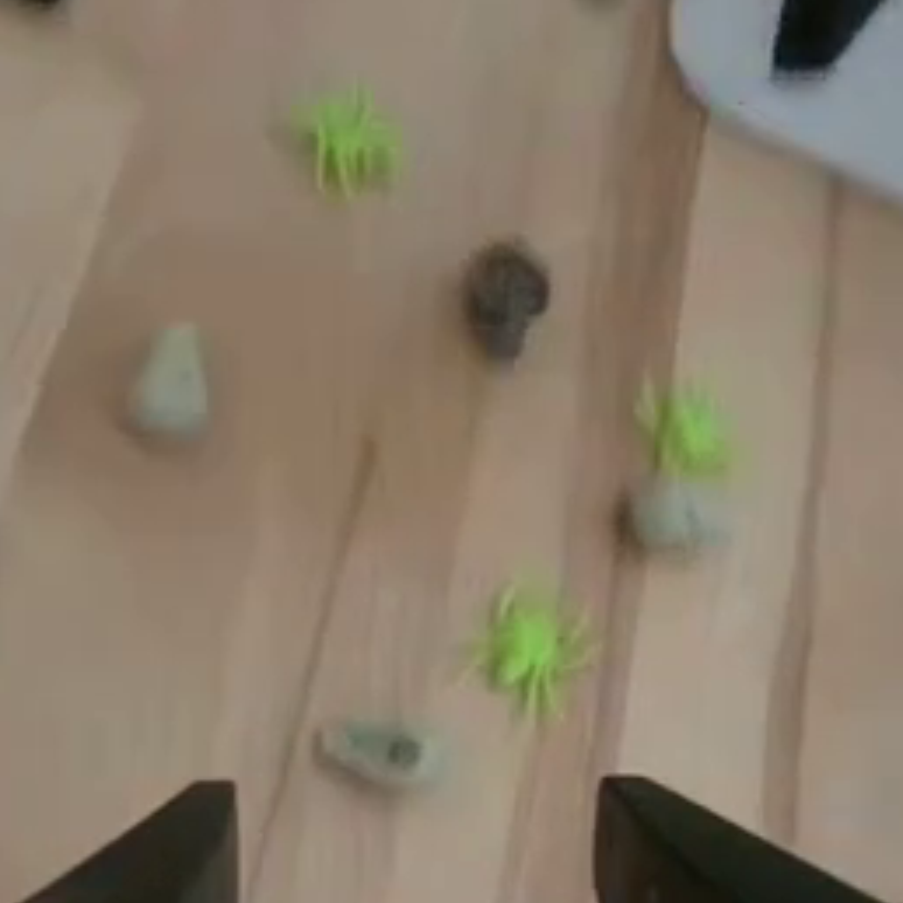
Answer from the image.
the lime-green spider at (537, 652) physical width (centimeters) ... 2
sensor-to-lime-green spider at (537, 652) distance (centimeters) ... 25
